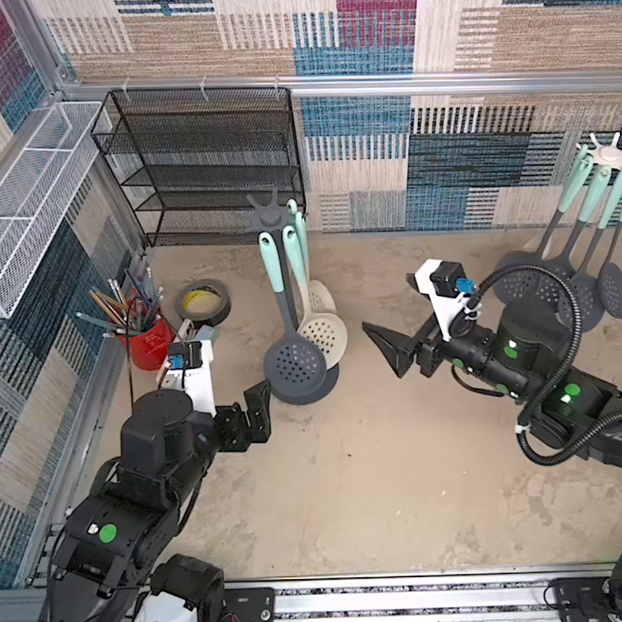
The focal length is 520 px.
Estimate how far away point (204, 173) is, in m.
1.12
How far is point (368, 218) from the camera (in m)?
1.24
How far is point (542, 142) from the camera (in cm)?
109.1
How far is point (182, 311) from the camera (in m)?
1.08
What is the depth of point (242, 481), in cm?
87.6
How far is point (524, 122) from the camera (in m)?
1.05
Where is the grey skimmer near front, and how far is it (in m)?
(613, 288), 0.955 m
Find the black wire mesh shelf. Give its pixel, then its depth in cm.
(189, 160), 110.2 cm
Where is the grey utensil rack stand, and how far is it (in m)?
(270, 216), 0.693 m
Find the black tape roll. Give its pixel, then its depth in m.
(203, 300), 1.100 m
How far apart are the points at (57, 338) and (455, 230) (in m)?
0.87
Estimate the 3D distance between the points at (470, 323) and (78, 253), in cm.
80.3
